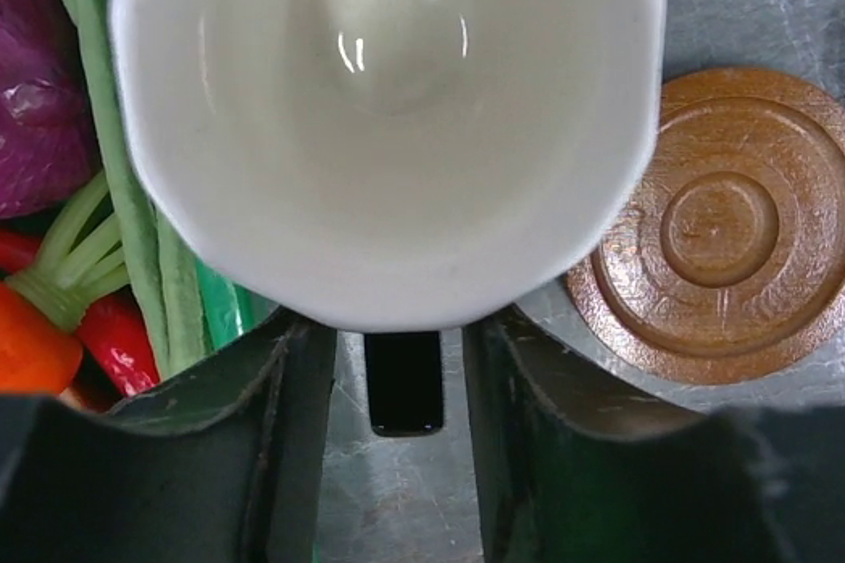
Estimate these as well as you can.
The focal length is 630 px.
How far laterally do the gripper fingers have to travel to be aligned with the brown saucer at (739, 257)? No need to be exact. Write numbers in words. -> one hundred seventeen millimetres to the right
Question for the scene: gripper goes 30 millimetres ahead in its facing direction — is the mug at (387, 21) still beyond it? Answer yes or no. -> no
